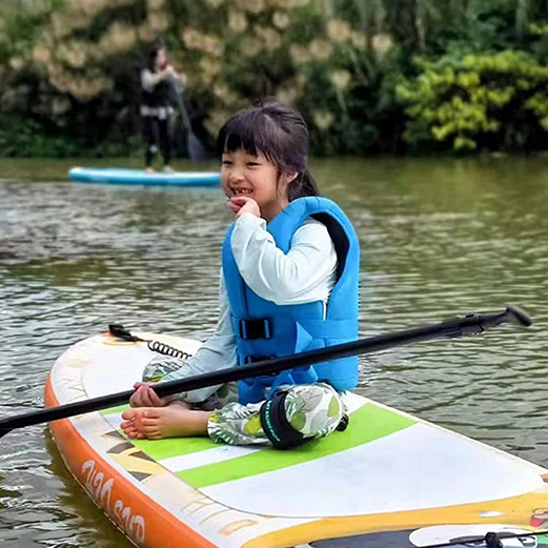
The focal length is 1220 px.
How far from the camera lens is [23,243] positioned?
10.2m

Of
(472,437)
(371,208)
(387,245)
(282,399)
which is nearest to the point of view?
(282,399)

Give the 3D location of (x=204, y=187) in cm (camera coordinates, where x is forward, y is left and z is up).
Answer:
(1508, 85, 106)

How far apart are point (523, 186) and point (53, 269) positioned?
24.4 feet

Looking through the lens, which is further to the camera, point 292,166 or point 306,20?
point 306,20

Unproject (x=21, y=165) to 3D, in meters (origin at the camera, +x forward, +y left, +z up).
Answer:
(20.35, 4.18, 1.80)

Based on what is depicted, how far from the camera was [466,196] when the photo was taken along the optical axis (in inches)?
532

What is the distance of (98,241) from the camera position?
10.3 meters

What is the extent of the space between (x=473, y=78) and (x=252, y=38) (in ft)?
12.5

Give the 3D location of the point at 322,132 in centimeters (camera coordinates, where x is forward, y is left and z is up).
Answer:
(2111, -84, 245)

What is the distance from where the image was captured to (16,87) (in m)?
23.0

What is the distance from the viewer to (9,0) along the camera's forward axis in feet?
78.3

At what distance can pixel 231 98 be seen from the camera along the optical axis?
814 inches

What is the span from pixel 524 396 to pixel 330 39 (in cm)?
1617

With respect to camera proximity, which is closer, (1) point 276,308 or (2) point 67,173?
(1) point 276,308

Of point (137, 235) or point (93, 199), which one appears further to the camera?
point (93, 199)

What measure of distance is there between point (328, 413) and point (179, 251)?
6.08m

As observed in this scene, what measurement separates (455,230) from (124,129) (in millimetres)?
12978

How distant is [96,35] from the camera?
22091 millimetres

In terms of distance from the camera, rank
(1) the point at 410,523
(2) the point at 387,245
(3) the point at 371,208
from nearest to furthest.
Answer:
(1) the point at 410,523, (2) the point at 387,245, (3) the point at 371,208

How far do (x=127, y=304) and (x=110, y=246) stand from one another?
262 centimetres

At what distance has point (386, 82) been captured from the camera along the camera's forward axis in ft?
68.6

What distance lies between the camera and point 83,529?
3.75 meters
